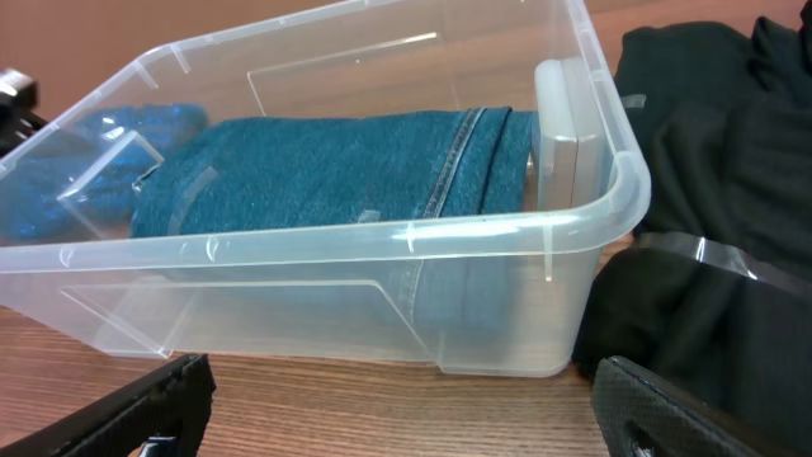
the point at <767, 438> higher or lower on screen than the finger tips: lower
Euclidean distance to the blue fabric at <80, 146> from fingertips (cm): 39.6
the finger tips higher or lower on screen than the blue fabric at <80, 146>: lower
